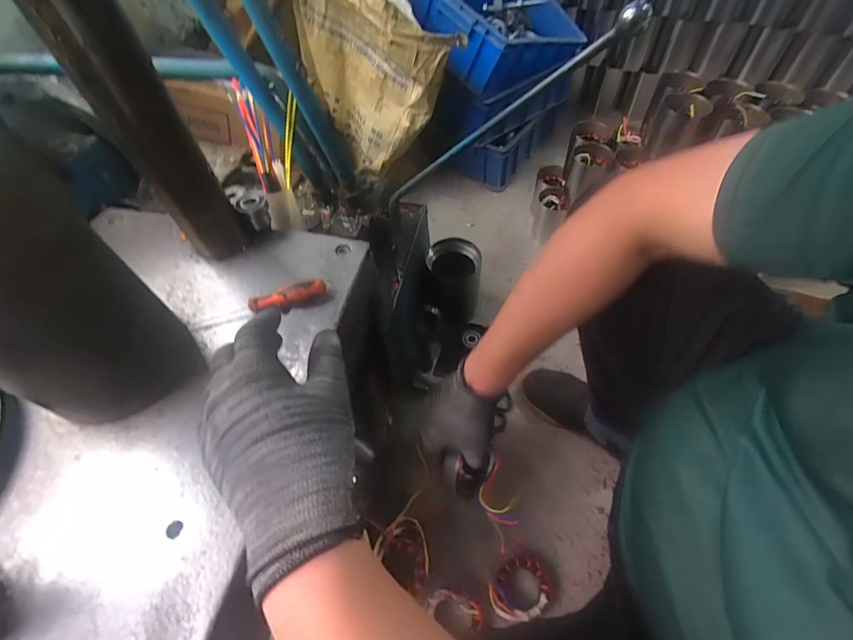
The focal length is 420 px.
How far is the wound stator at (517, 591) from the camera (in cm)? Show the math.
Edges: (522, 551), (522, 622)
True size ≈ 11.3 cm
Size in pixels = 622 − 551 = 71 px
Distance = focal length × true size / size in pixels = 420 × 11.3 / 71 = 66.8 cm
